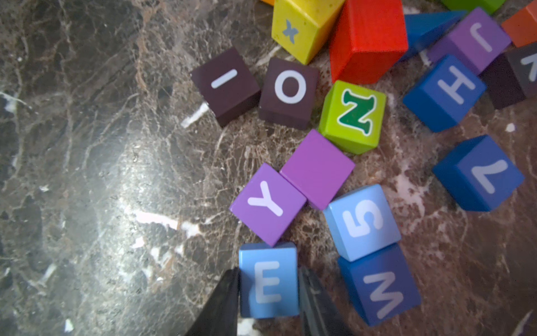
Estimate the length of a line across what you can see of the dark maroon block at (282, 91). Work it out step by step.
True span ≈ 2.9 cm
Edge pixels: (263, 87), (313, 99)
Apparent span = √((313 - 263)² + (99 - 87)²) = 51 px
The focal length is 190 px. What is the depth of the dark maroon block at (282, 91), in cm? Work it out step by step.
Depth = focal length · true span / apparent span = 190 · 2.9 / 51 = 10.8 cm
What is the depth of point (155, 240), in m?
0.11
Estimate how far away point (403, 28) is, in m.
0.10
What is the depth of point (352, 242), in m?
0.10
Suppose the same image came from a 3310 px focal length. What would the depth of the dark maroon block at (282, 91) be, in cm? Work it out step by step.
Depth = focal length · true span / apparent span = 3310 · 2.9 / 51 = 188.2 cm
